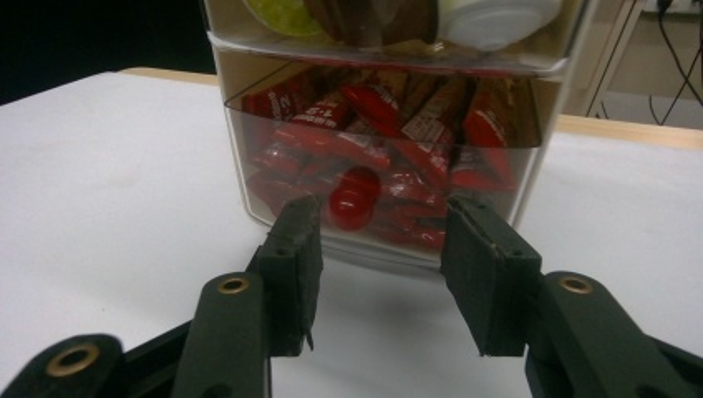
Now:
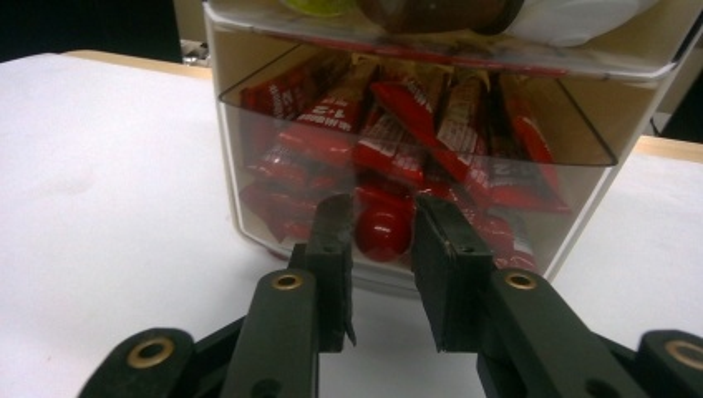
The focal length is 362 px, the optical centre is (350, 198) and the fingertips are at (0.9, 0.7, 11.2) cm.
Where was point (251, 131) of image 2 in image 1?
[253, 130]
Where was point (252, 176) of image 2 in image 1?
[256, 167]
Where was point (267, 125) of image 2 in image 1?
[267, 124]
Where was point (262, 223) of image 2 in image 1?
[266, 206]
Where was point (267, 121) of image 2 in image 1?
[266, 122]
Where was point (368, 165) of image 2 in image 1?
[345, 155]
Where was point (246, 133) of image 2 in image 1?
[248, 132]
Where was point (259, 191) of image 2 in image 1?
[262, 179]
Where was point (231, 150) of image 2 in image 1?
[237, 146]
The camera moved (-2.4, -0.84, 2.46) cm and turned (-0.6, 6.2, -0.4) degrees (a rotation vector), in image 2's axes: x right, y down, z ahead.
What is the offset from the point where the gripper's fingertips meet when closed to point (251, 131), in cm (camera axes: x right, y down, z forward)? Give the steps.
In image 1: (253, 130)
Lens distortion: small
Corrected for the turn = (253, 130) rotated by (0.6, -6.2, 0.4) degrees = (210, 123)
Disparity in x = 210 - 251 = -41 px
Pixels from centre = 210 - 350 = -140 px
Depth = (focal length * move right - pixels from centre * move ahead) / disparity = (362 * (-2.4) - (-140) * 2.46) / (-41) = (-868.8 - (-344.4)) / (-41) = -524.4 / (-41) = 12.8 cm
Right of the camera = (x - centre x) * depth / focal length = (251 - 350) * 12.8 / 362 = -3.5 cm
Down from the camera = (y - centre y) * depth / focal length = (131 - 198) * 12.8 / 362 = -2.4 cm
Offset = (right, down, depth) - fingertips = (-3.5, -2.4, 12.8) - (0.9, 0.7, 11.2) = (-4.4, -3.1, 1.6) cm
Is that point where the fingertips would close? no
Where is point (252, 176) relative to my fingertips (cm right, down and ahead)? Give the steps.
In image 1: (256, 167)
Lens distortion: small
Corrected for the turn = (256, 167) rotated by (0.6, -6.2, 0.4) degrees = (213, 161)
Disparity in x = 213 - 252 = -39 px
Pixels from centre = 213 - 350 = -137 px
Depth = (focal length * move right - pixels from centre * move ahead) / disparity = (362 * (-2.4) - (-137) * 2.46) / (-39) = (-868.8 - (-337.02)) / (-39) = -531.78 / (-39) = 13.6 cm
Right of the camera = (x - centre x) * depth / focal length = (252 - 350) * 13.6 / 362 = -3.7 cm
Down from the camera = (y - centre y) * depth / focal length = (176 - 198) * 13.6 / 362 = -0.8 cm
Offset = (right, down, depth) - fingertips = (-3.7, -0.8, 13.6) - (0.9, 0.7, 11.2) = (-4.6, -1.5, 2.4) cm
Is that point where the fingertips would close? no
